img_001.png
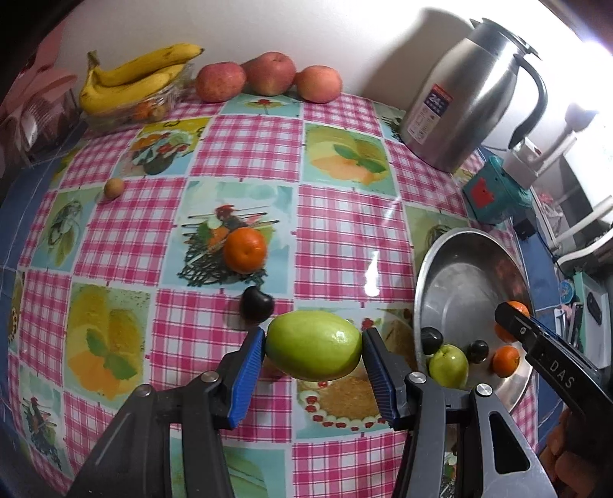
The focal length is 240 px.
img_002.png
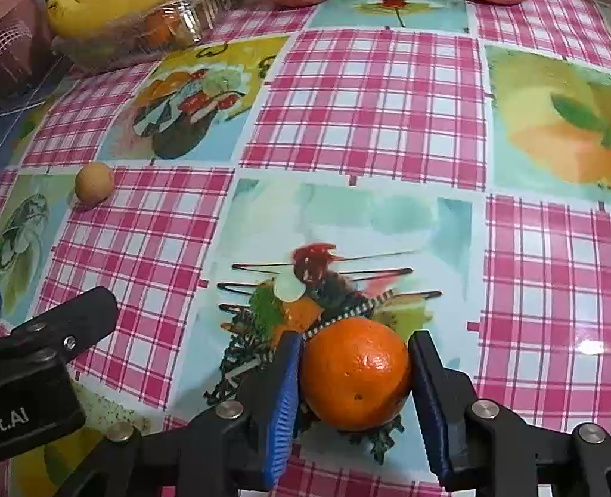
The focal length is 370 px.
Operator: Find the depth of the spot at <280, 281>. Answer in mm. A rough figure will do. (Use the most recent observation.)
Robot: approx. 157 millimetres
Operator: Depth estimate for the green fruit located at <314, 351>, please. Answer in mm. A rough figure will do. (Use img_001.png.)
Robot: approx. 101 millimetres
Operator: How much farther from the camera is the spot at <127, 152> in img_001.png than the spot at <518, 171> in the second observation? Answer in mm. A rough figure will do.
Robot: 66 millimetres
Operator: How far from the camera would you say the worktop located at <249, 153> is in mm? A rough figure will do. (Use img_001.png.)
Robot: approx. 243 millimetres
